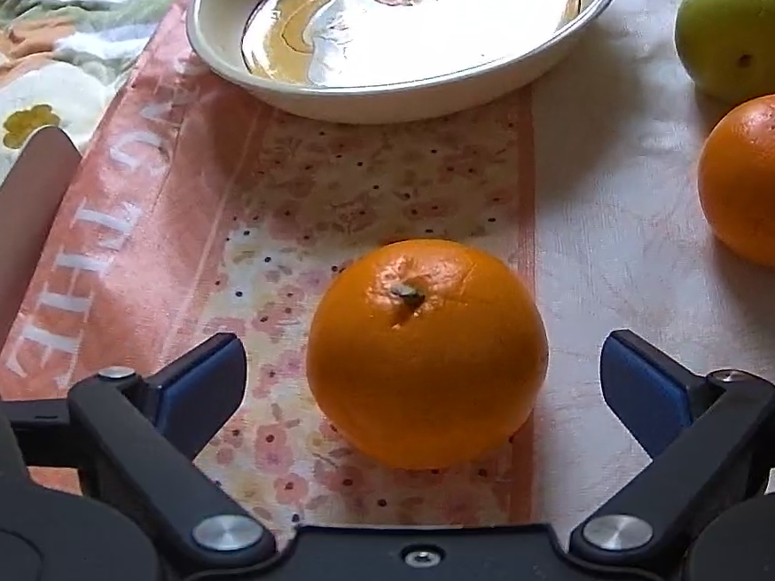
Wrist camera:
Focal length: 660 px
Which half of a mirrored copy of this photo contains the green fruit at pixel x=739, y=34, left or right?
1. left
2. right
1.
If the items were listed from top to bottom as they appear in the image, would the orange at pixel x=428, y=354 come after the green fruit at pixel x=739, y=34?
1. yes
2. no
1.
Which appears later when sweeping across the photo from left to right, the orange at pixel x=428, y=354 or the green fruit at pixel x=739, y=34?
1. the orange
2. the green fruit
2.
